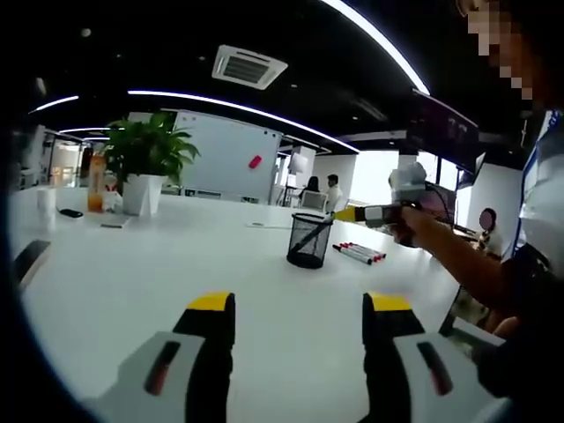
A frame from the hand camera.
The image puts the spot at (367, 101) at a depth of 2.90 metres.
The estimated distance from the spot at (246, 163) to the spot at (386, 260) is 1.25 metres.
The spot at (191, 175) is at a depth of 1.22 metres.
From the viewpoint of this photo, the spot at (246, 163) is 1.41 metres away.
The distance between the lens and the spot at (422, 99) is 0.71 metres.
